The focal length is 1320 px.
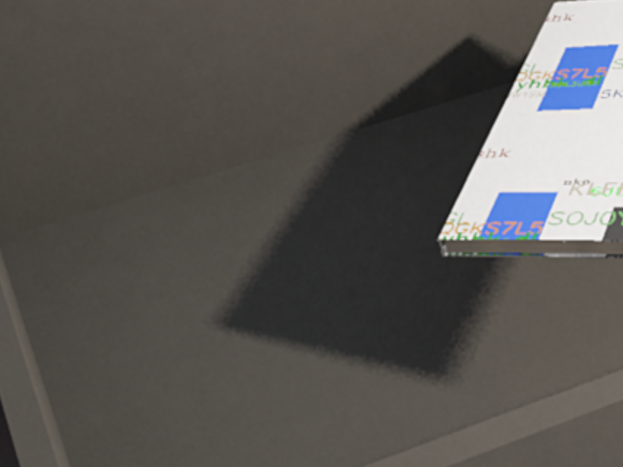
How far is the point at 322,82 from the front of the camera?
852mm

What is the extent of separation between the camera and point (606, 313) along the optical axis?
29.54 inches

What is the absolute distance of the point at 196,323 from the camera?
0.772 metres

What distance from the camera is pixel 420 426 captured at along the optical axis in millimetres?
703

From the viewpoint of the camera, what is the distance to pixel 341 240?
0.812 m

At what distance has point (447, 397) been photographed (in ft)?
2.350
